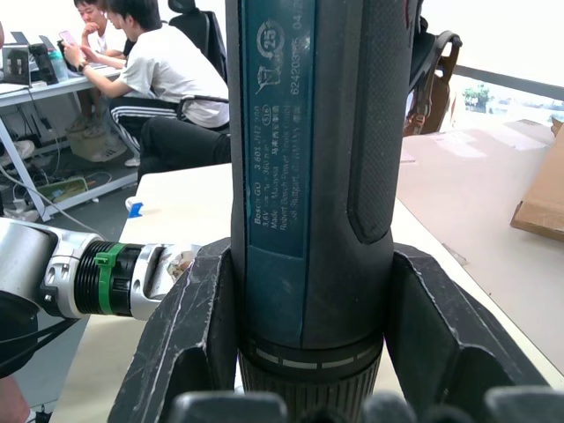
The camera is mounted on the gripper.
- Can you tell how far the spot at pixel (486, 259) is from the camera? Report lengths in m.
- around 0.381 metres
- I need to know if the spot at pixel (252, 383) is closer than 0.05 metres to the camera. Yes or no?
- no
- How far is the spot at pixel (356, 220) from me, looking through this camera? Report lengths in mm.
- around 65 millimetres
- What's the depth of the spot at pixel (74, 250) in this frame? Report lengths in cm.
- around 25.7 centimetres
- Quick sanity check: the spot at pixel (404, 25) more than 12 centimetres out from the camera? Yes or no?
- no
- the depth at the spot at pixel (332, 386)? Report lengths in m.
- around 0.077 metres
